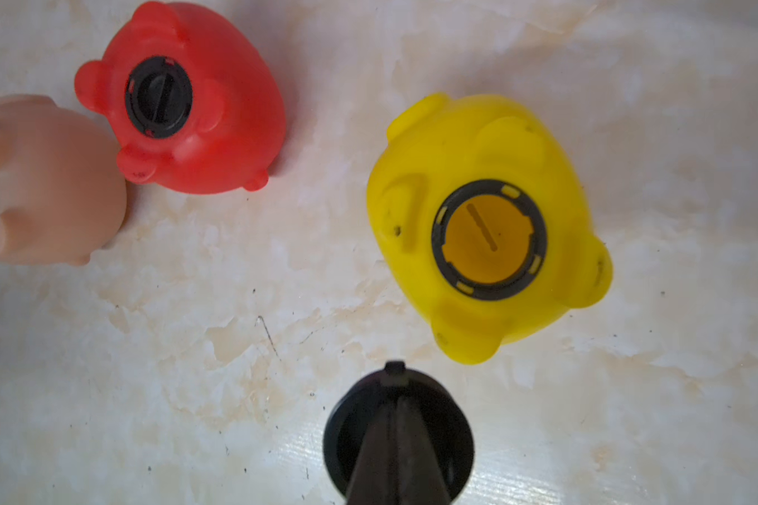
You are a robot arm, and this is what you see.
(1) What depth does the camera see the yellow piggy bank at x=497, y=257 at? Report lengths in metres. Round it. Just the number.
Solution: 0.16
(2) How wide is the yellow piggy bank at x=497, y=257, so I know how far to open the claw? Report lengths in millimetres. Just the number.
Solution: 86
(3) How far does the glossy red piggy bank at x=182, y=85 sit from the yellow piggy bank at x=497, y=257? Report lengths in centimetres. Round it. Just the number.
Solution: 19
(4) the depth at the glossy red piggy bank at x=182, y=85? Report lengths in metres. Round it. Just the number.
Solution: 0.21
